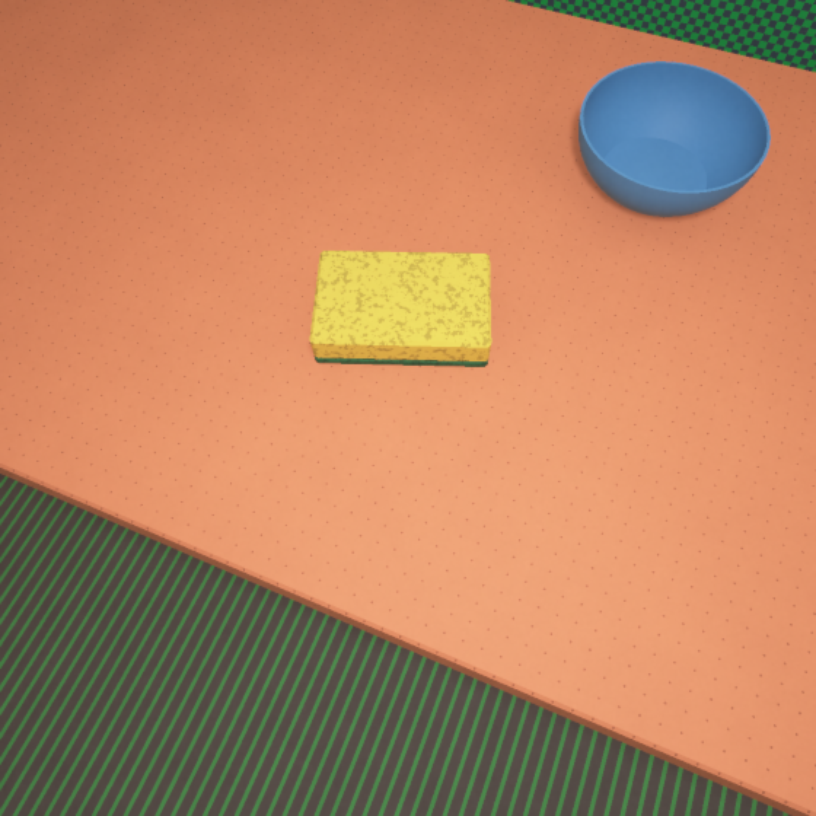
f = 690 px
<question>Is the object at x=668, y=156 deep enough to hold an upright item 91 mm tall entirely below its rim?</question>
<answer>No</answer>
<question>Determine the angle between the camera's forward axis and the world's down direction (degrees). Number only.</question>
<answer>27</answer>
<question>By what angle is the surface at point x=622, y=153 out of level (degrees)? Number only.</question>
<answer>0</answer>
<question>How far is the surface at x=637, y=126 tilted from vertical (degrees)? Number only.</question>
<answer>44</answer>
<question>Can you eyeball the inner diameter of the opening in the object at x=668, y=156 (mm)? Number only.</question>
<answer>117</answer>
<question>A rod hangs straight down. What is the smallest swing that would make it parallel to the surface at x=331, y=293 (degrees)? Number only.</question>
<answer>90</answer>
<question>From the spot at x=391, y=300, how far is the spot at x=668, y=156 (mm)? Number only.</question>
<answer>241</answer>
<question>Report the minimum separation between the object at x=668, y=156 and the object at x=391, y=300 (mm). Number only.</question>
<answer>92</answer>
